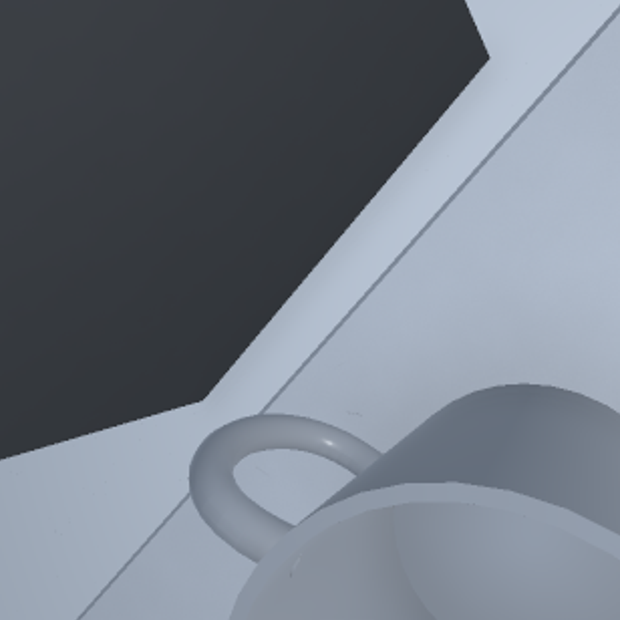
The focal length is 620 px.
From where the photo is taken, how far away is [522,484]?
9.2 centimetres

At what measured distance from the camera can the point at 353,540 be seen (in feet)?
0.541

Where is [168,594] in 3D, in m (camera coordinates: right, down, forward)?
(-0.055, 0.113, 0.246)

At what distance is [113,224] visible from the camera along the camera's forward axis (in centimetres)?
57.2

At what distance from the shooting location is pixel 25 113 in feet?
1.380

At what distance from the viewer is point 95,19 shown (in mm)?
405

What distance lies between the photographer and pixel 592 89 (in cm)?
17.6

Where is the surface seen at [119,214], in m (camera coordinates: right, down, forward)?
(-0.169, -0.085, 0.567)

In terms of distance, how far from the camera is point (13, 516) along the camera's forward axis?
1.343m

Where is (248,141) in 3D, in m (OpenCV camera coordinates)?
(-0.060, -0.167, 0.625)

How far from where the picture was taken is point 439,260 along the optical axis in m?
0.196

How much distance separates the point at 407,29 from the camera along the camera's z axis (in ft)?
2.225
